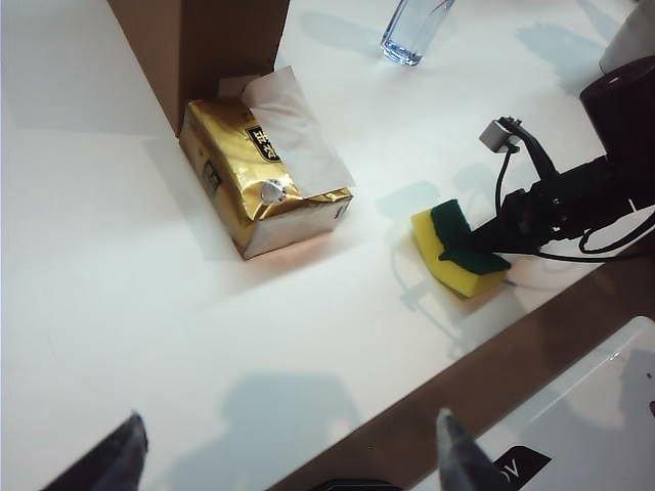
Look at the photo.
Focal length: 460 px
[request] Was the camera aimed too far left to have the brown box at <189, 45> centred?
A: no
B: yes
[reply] A: no
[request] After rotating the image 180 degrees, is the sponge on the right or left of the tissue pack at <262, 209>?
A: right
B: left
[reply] B: left
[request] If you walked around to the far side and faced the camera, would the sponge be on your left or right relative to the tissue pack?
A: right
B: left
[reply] B: left
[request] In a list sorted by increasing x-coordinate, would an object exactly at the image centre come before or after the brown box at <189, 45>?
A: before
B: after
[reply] B: after
